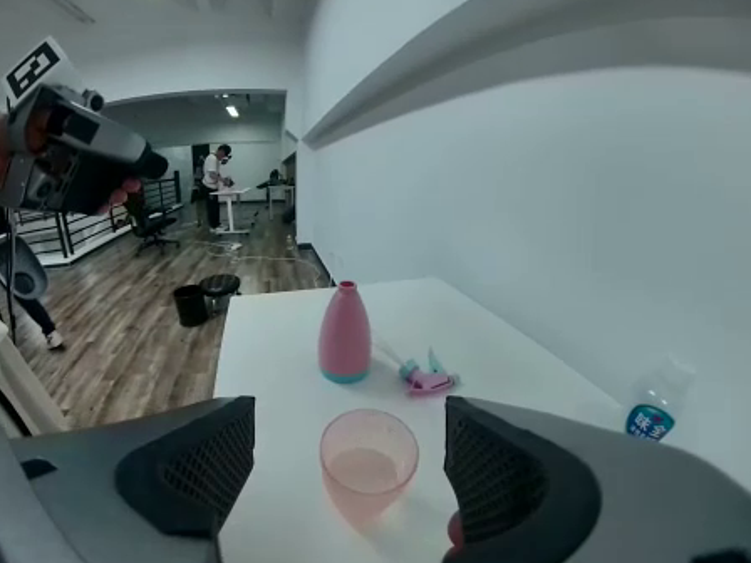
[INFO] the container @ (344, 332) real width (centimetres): 6.9
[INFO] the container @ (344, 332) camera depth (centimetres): 34.3
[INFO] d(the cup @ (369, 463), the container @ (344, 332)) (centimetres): 16.7
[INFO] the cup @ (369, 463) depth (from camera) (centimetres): 21.6
